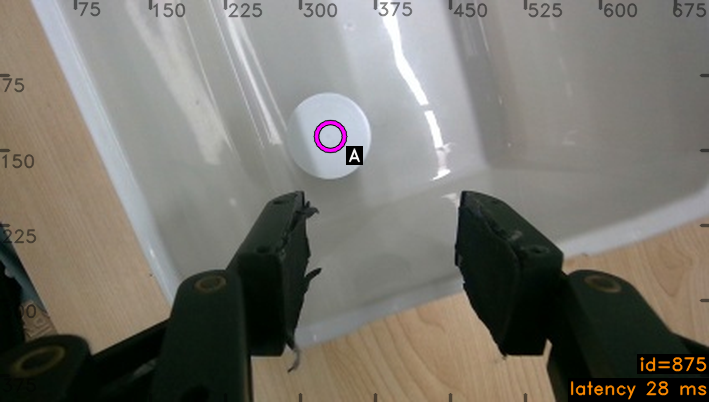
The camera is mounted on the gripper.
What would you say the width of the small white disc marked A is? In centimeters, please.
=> 4.0 cm
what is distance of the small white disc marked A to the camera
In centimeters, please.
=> 17.2 cm
